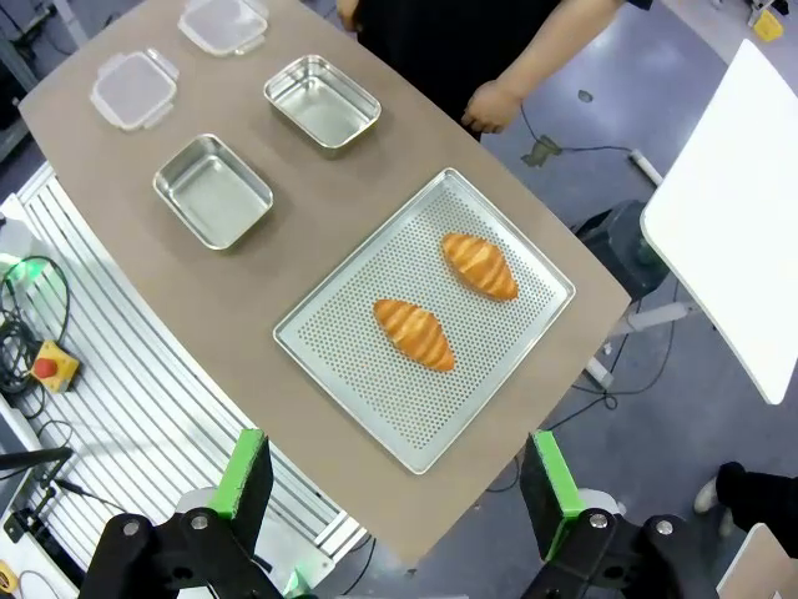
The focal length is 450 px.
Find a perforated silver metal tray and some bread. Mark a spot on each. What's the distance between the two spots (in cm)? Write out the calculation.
Perforated silver metal tray: at (414, 408), depth ≈ 66.3 cm
Bread: at (408, 325), depth ≈ 64.0 cm
Difference across the image ≈ 12.6 cm
Depth difference = 66.3 − 64.0 = 2.3 cm
Straight-line distance = √(difference across the image² + depth difference²) = √(12.6² + 2.3²) = 12.8 cm
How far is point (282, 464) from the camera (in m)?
0.745
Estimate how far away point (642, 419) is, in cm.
167.3
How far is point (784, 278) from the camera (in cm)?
85.7
